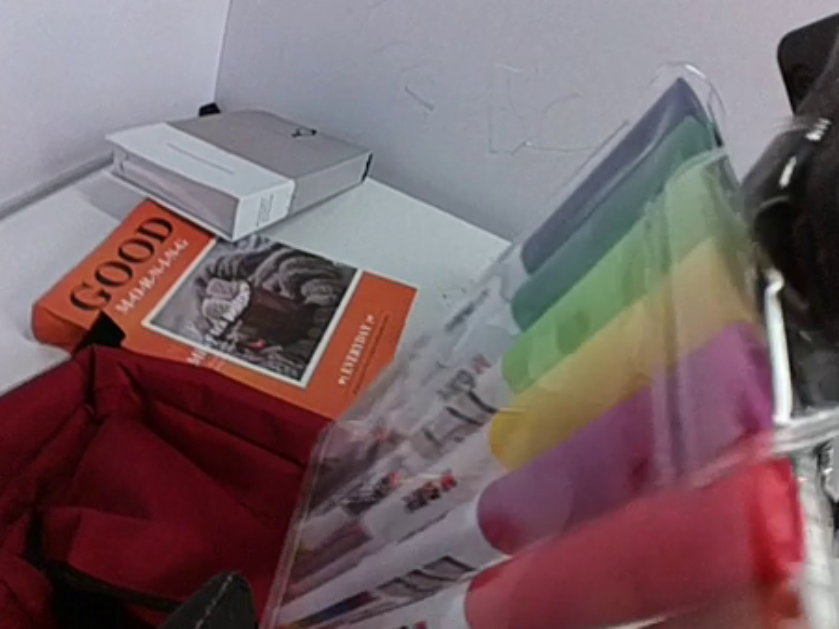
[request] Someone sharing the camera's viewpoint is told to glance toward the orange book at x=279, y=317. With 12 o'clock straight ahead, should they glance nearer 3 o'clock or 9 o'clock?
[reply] 9 o'clock
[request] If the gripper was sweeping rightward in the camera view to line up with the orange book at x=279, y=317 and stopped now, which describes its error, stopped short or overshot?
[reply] overshot
